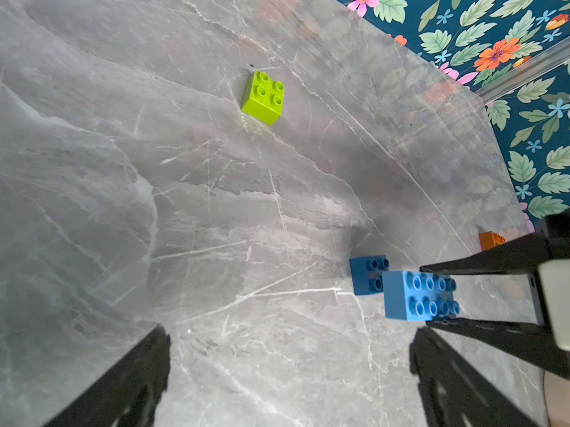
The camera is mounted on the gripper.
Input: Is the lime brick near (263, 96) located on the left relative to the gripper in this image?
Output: Yes.
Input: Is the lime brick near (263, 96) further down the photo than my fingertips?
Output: No.
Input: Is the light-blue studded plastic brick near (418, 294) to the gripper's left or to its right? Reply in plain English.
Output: The side of the gripper that the light-blue studded plastic brick near (418, 294) is on is the right.
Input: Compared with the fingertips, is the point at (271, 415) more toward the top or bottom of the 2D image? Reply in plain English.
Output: The point at (271, 415) is nearer the bottom of the 2D image than the fingertips.
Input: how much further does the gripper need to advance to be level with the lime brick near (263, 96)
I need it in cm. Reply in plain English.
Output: Looking down the gripper's axis, the fingertips are behind the lime brick near (263, 96) by 17.8 cm.
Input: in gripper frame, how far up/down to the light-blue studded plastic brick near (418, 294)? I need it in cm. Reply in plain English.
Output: The up/down offset of the light-blue studded plastic brick near (418, 294) from the tool axis, in the gripper's frame, is 6.1 cm down.
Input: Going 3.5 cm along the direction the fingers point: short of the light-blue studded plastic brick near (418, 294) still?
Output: Yes.
